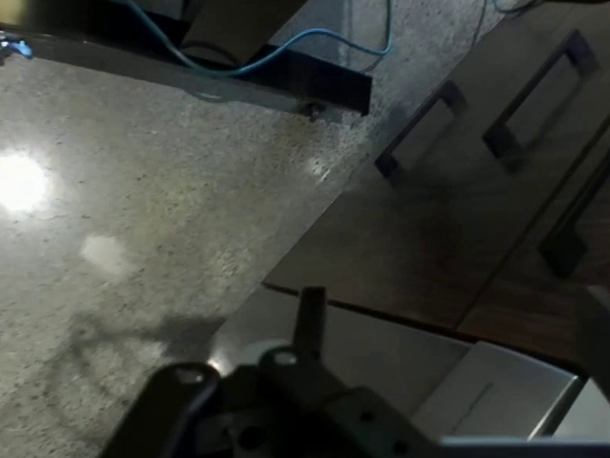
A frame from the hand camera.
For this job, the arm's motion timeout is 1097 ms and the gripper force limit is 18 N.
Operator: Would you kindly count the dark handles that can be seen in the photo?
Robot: There are three dark handles in view.
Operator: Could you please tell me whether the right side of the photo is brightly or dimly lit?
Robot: Dimly lit.
Operator: From the viewpoint of this shot, is the spot at pixel 501,389 under 20 centimeters away?
Robot: No
Operator: Could you work out the distance between the spot at pixel 501,389 and the surface at 194,108? [cm]
Robot: About 83.1 centimeters
Operator: what is distance of the surface at 219,382 to the camera
[cm]
Robot: About 11.3 centimeters
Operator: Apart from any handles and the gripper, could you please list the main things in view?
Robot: I can see a speckled grey floor, a blue cable, a dark beam, dark brown cabinet fronts and some silvery panels.
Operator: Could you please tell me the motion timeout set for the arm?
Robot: 1097 ms.
